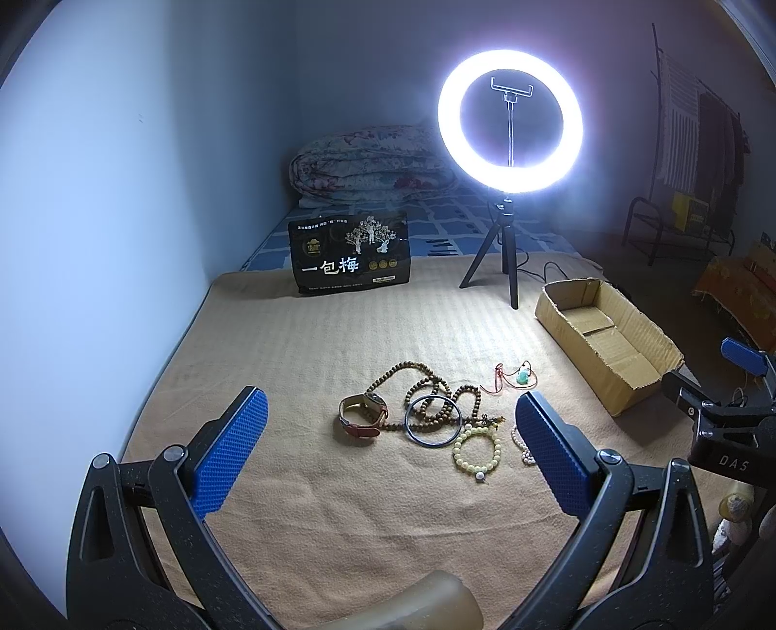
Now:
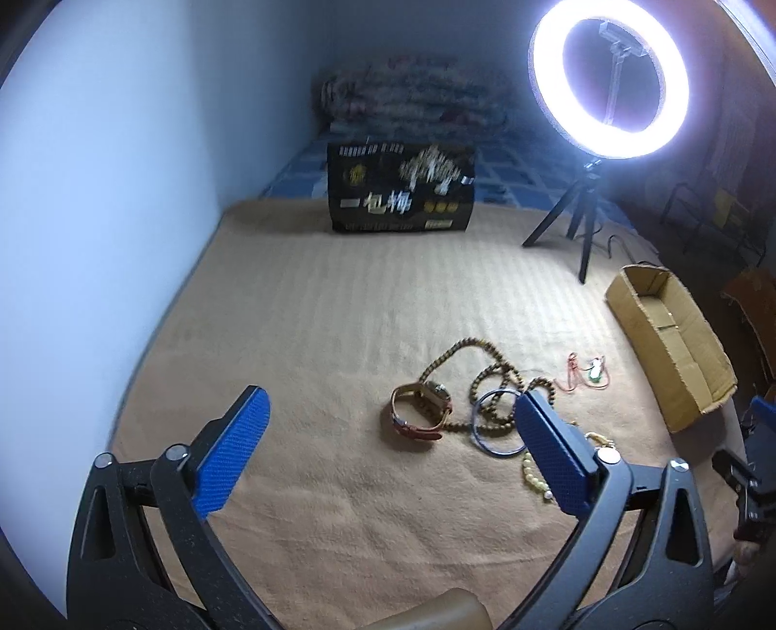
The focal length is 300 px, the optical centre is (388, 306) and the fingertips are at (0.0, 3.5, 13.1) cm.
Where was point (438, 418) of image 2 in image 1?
[376, 419]
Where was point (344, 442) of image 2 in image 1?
[305, 442]
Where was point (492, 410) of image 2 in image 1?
[422, 412]
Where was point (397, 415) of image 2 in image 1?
[344, 418]
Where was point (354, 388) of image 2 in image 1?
[313, 405]
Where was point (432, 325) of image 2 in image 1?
[375, 356]
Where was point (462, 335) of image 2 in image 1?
[399, 360]
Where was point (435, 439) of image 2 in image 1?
[375, 435]
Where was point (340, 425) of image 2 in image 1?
[303, 431]
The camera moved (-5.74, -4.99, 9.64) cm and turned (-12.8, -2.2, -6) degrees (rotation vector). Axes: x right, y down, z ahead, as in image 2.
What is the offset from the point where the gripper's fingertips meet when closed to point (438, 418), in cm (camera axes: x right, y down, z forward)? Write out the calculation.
Match in image 1: (376, 419)
Lens distortion: small
With the camera's turn undone = (376, 419) rotated by (12.8, 2.2, 6) degrees = (380, 346)
Shift in y = 346 - 418 = -72 px
Pixels from centre = 346 - 306 = 40 px
Depth = (focal length × move down - pixels from centre × move ahead) / shift = (300 × (-4.99) - 40 × 9.64) / (-72) = (-1497 - 385.6) / (-72) = -1882.6 / (-72) = 26.1 cm
Right of the camera ≈ 4.6 cm
Down from the camera ≈ 10.5 cm
Offset = (right, down, depth) - fingertips = (4.6, 10.5, 26.1) - (0.0, 3.5, 13.1) = (4.6, 7.0, 13.0) cm
Between the fingers? no
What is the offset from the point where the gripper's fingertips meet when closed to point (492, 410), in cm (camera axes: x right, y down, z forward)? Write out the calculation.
Match in image 1: (422, 412)
Lens distortion: too large to triangulate
Estimated depth ≈ 27.3 cm
Right of the camera ≈ 10.4 cm
Down from the camera ≈ 10.5 cm
Offset = (right, down, depth) - fingertips = (10.4, 10.5, 27.3) - (0.0, 3.5, 13.1) = (10.4, 7.0, 14.2) cm
Between the fingers? no
